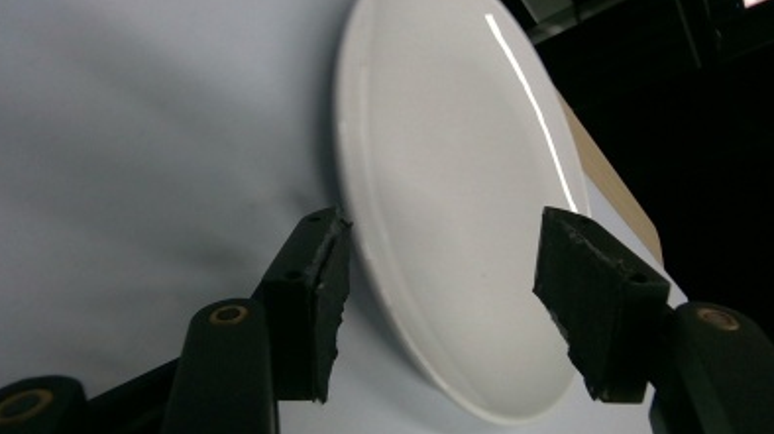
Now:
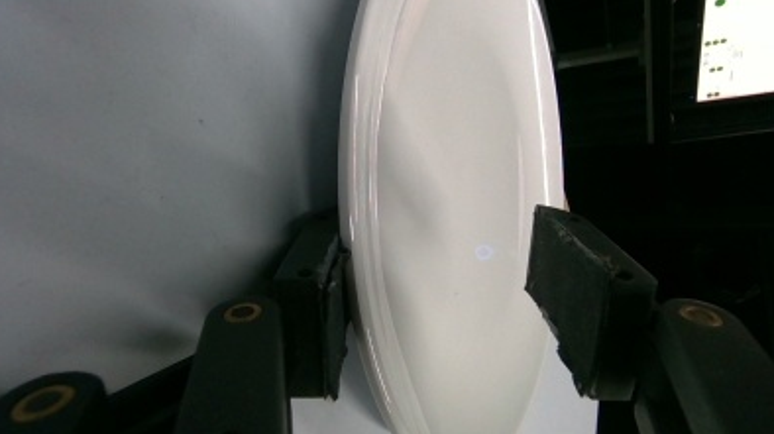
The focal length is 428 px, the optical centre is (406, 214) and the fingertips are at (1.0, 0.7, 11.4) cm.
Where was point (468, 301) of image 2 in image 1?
[502, 276]
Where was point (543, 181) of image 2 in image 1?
[556, 170]
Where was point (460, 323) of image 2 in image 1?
[498, 295]
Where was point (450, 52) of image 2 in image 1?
[434, 75]
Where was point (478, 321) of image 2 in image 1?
[516, 290]
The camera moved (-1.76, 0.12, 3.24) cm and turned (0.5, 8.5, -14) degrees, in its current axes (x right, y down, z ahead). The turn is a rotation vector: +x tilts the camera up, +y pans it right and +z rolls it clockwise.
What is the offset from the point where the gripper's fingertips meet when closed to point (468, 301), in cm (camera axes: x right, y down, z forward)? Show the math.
In image 1: (502, 276)
Lens distortion: small
With the camera's turn undone = (502, 276) rotated by (-0.5, -8.5, 14) degrees = (420, 292)
Disparity in x = 420 - 468 = -48 px
Pixels from centre = 420 - 406 = 14 px
Depth = (focal length · move right - pixels from centre · move ahead) / disparity = (428 · (-1.76) - 14 · 3.24) / (-48) = (-753.28 - 45.36) / (-48) = -798.64 / (-48) = 16.6 cm
Right of the camera = (x - centre x) · depth / focal length = (468 - 406) · 16.6 / 428 = 2.4 cm
Down from the camera = (y - centre y) · depth / focal length = (301 - 214) · 16.6 / 428 = 3.4 cm
From the fingertips = (right, down, depth) - fingertips = (2.4, 3.4, 16.6) - (1.0, 0.7, 11.4) = (1.4, 2.7, 5.2) cm
Between the fingers? no
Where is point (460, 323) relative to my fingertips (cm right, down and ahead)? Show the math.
In image 1: (498, 295)
Lens distortion: small
With the camera's turn undone = (498, 295) rotated by (-0.5, -8.5, 14) degrees = (412, 309)
Disparity in x = 412 - 460 = -48 px
Pixels from centre = 412 - 406 = 6 px
Depth = (focal length · move right - pixels from centre · move ahead) / disparity = (428 · (-1.76) - 6 · 3.24) / (-48) = (-753.28 - 19.44) / (-48) = -772.72 / (-48) = 16.1 cm
Right of the camera = (x - centre x) · depth / focal length = (460 - 406) · 16.1 / 428 = 2.0 cm
Down from the camera = (y - centre y) · depth / focal length = (323 - 214) · 16.1 / 428 = 4.1 cm
From the fingertips = (right, down, depth) - fingertips = (2.0, 4.1, 16.1) - (1.0, 0.7, 11.4) = (1.0, 3.4, 4.7) cm
Between the fingers? no
